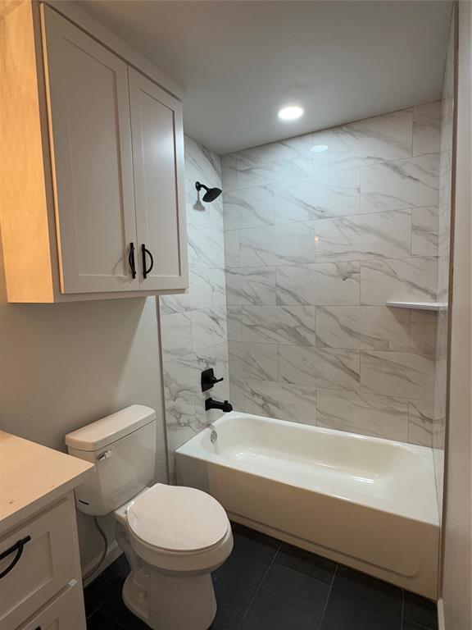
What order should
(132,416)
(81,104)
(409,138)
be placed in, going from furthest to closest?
(409,138)
(132,416)
(81,104)

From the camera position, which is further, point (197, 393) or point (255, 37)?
point (197, 393)

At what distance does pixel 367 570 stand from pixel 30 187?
222 centimetres

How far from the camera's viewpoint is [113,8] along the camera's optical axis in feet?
3.78

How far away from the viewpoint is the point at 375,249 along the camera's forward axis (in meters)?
2.06

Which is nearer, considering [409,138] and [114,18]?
[114,18]

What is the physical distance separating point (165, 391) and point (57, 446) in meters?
0.69

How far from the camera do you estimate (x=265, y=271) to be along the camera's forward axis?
244 cm

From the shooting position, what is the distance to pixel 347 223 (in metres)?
2.13

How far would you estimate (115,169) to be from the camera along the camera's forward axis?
128 centimetres

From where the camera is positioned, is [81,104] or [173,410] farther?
[173,410]

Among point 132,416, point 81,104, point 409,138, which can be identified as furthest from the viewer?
point 409,138

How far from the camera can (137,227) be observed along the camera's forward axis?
1.39 metres

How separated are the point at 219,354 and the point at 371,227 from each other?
141 cm

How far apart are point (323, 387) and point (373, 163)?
1.52 metres

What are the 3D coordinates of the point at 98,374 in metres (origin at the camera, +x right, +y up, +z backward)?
(-0.67, -0.29, -1.58)

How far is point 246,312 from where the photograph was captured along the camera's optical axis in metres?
2.55

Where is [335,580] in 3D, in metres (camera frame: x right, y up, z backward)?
(0.49, -1.29, -1.58)

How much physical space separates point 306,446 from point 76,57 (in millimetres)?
2469

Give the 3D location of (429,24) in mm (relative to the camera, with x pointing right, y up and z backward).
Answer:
(765, 1147, -1275)

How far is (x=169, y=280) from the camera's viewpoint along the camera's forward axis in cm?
157

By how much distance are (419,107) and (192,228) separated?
1537 millimetres

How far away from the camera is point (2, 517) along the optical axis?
0.76 meters
